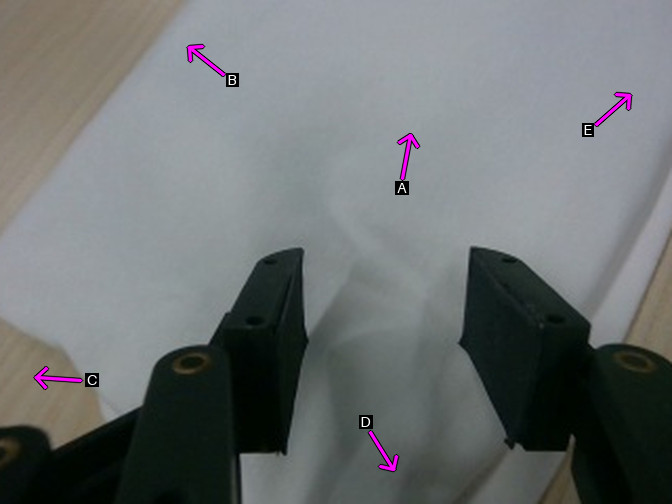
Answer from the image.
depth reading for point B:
19.0 centimeters.
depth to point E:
12.3 centimeters.
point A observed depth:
13.9 centimeters.
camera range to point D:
10.5 centimeters.
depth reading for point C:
15.0 centimeters.
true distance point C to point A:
14.3 centimeters.
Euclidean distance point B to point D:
17.6 centimeters.
